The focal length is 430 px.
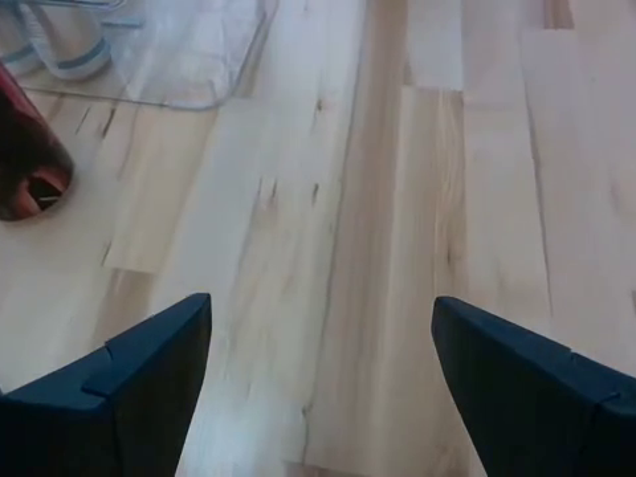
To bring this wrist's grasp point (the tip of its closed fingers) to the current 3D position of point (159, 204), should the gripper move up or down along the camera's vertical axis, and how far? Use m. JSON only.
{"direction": "up", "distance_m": 0.042}

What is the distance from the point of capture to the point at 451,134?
30.2 cm

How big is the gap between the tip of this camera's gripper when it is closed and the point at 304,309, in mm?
131

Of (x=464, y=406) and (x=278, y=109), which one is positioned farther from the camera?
(x=278, y=109)

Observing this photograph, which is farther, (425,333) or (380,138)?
(380,138)

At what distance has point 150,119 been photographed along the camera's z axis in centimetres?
30.7

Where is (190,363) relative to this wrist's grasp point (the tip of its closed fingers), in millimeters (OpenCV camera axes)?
(-28, 6, -22)

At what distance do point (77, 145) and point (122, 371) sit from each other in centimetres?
28.6

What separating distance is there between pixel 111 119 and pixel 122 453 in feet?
0.99

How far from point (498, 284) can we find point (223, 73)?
9.79 inches

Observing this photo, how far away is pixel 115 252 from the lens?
0.25 m

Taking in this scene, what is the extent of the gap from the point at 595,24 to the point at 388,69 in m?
0.17

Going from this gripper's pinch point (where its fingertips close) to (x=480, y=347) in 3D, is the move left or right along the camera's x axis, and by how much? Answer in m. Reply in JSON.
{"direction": "right", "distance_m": 0.030}

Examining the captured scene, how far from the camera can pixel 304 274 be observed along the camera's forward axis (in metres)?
0.25

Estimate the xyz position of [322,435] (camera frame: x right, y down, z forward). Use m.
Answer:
(0.002, 0.096, 0.208)

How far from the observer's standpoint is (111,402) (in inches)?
2.22

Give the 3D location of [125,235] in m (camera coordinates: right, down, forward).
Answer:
(-0.121, -0.002, 0.260)

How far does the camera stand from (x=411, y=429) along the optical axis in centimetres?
21.0

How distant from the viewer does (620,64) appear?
338 millimetres

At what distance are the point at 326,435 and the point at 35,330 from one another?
171 millimetres

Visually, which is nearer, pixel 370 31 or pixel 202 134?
pixel 202 134

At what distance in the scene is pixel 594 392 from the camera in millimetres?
64

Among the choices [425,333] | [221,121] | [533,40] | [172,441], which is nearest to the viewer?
[172,441]

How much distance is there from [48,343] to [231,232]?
4.72 inches

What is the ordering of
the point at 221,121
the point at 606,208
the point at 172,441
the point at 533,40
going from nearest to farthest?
the point at 172,441 < the point at 606,208 < the point at 221,121 < the point at 533,40

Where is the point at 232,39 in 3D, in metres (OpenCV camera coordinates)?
(-0.071, -0.166, 0.352)

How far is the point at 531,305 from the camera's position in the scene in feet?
0.80
